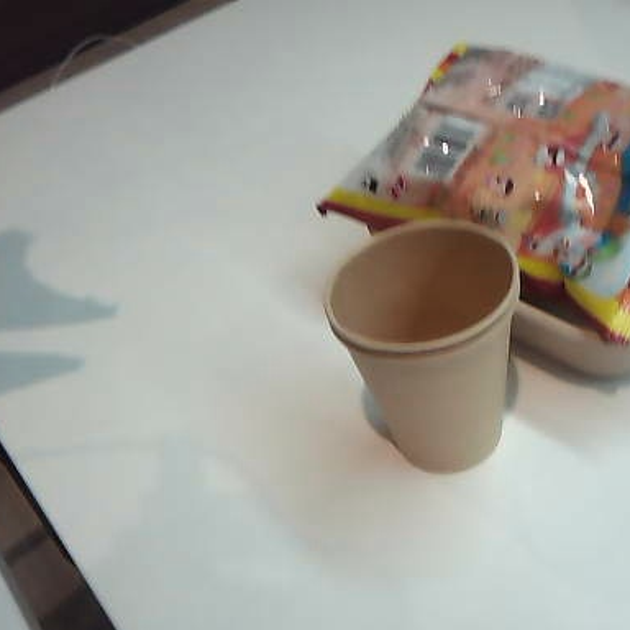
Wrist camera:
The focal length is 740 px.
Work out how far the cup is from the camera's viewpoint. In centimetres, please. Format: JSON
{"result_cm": 34.1}
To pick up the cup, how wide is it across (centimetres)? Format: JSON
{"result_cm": 7.0}
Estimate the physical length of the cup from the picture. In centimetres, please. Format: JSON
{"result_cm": 10.7}
